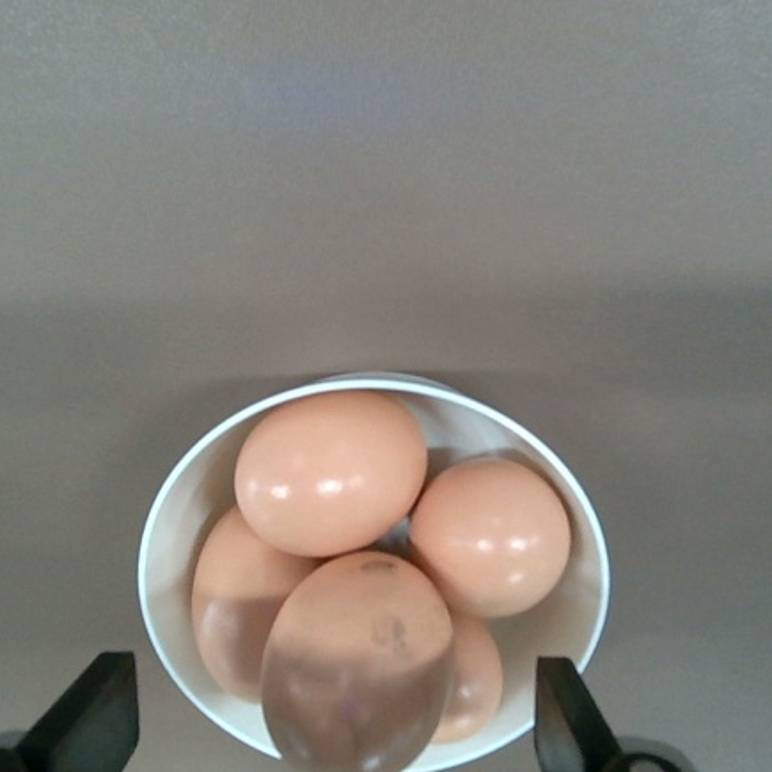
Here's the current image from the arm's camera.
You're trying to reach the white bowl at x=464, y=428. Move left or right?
Right
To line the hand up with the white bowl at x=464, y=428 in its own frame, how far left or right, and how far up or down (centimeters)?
3.1 cm to the right, then 5.5 cm up
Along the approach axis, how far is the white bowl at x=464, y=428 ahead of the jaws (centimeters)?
2.6 cm
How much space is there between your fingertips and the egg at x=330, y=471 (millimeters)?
49 mm
